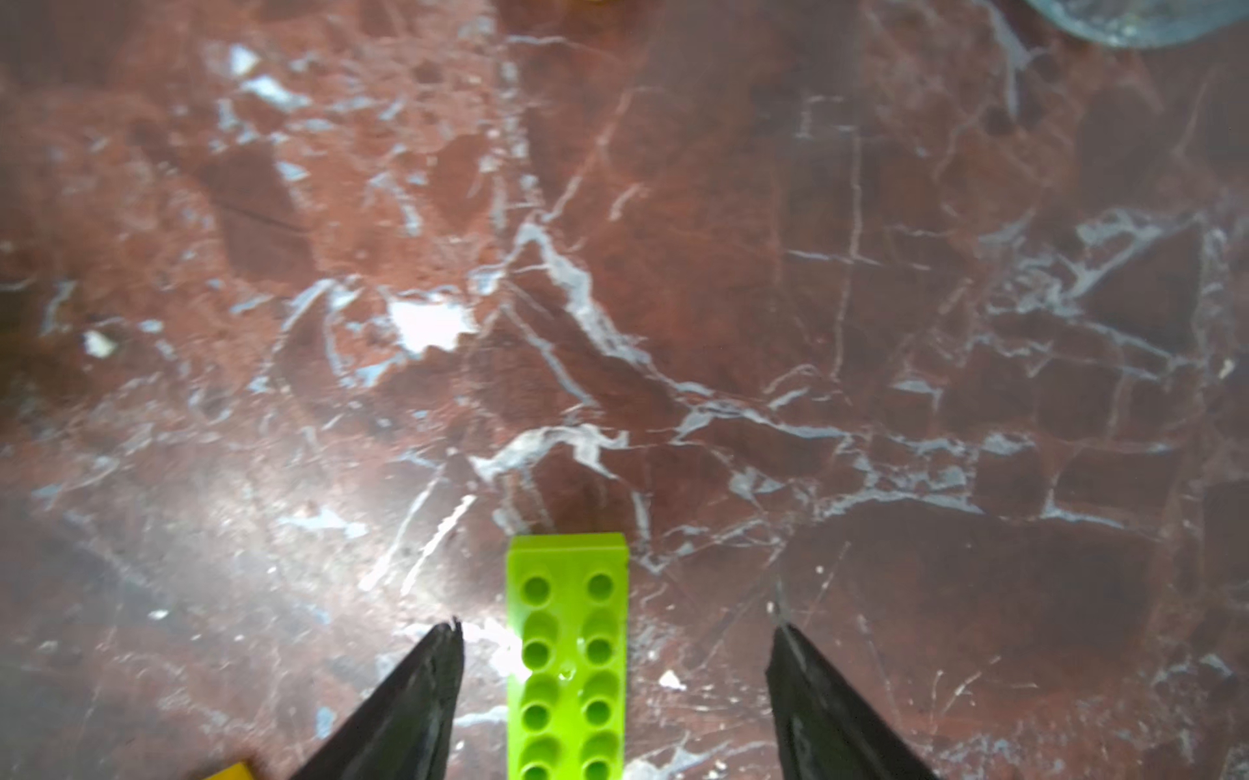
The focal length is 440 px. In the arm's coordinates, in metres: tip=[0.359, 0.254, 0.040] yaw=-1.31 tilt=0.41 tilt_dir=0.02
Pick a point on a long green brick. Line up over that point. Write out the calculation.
Long green brick: pixel (568, 676)
Spot straight below the gripper: (607, 595)
Gap right in the picture ≈ -0.010 m
Gap up in the picture ≈ -0.022 m
Picture right, in the arm's axes = (cos(yaw), sin(yaw)) = (cos(-1.31), sin(-1.31)) = (0.258, -0.966)
Picture up, in the arm's axes = (-sin(yaw), cos(yaw)) = (0.966, 0.258)
Move = gap right × picture right + gap up × picture up = -0.010 × (0.258, -0.966) + (-0.022) × (0.966, 0.258) = (-0.024, 0.004) m
Target = tip + move = (0.359, 0.254) + (-0.024, 0.004) = (0.335, 0.258) m
Length of the move = √((-0.024)² + 0.004²) = 0.024 m
Already lined up (within 0.02 m)? 0.024 ≥ 0.02, so no
